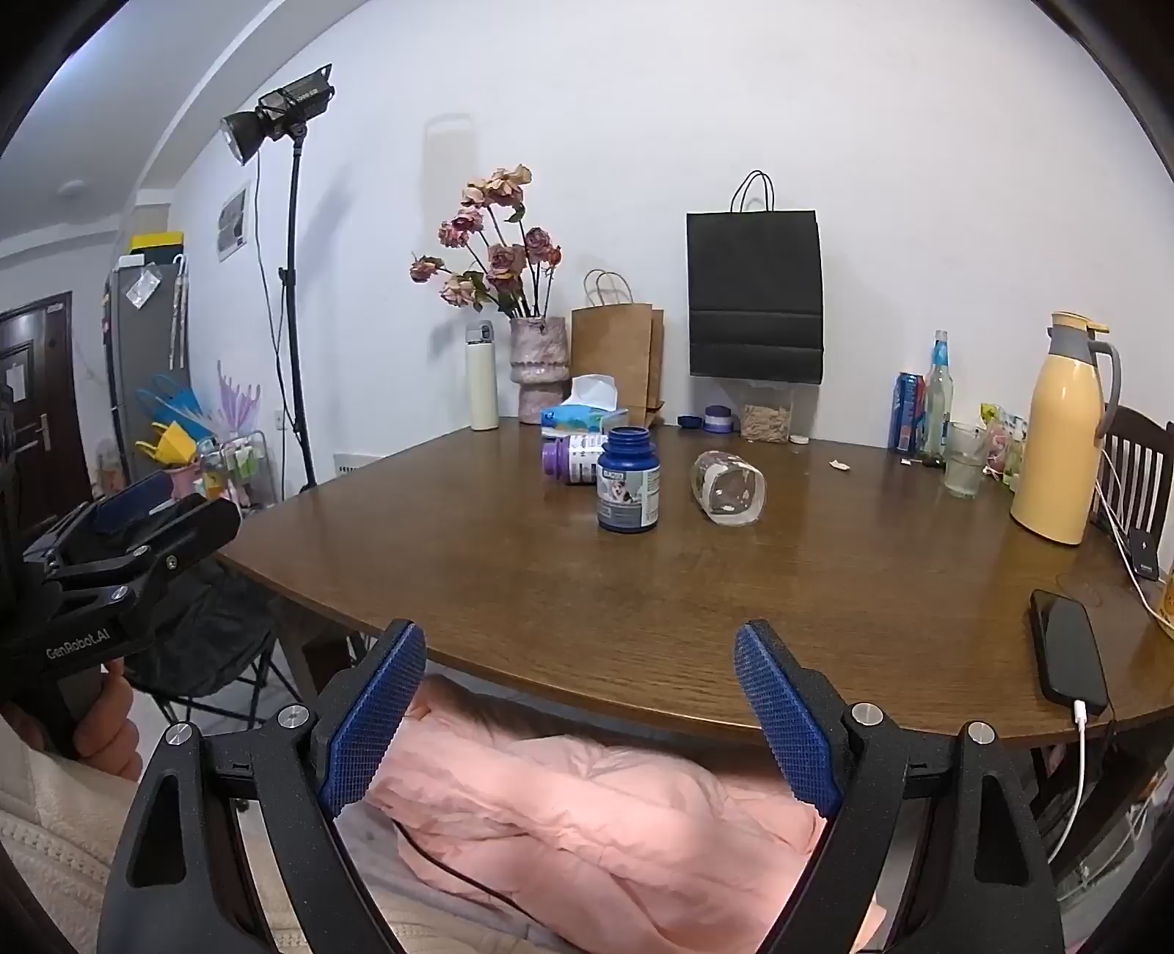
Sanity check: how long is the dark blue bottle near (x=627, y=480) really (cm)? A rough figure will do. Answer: 11
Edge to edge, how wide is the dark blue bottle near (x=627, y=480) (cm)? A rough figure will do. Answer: 6
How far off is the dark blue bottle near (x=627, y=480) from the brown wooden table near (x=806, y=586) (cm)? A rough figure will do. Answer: 19
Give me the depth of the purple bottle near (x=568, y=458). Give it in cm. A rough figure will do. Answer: 56
